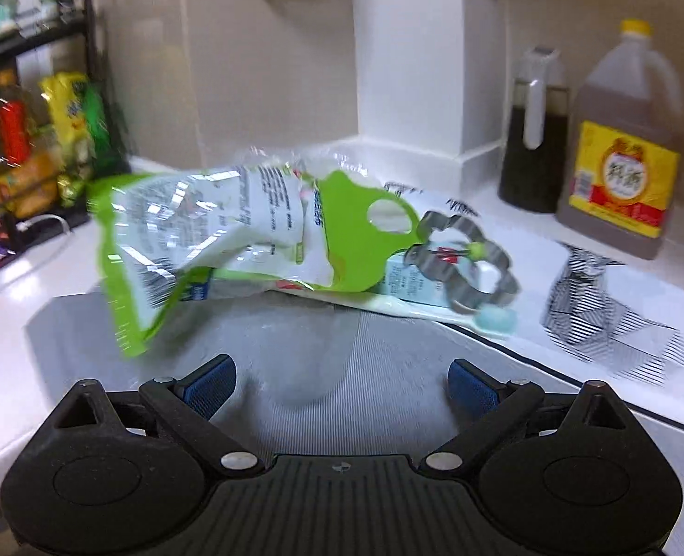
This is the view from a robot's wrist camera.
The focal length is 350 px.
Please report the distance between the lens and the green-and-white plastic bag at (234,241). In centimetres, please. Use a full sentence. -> From the viewpoint of this photo, the green-and-white plastic bag at (234,241) is 18.4 cm away.
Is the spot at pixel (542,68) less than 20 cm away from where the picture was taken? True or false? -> false
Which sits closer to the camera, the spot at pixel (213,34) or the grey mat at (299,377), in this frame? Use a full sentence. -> Of the grey mat at (299,377) and the spot at pixel (213,34), the one nearer the lens is the grey mat at (299,377).
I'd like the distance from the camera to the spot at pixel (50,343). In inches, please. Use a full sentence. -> From the viewpoint of this photo, the spot at pixel (50,343) is 6.8 in away.
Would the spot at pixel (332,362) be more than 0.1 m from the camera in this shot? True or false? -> true
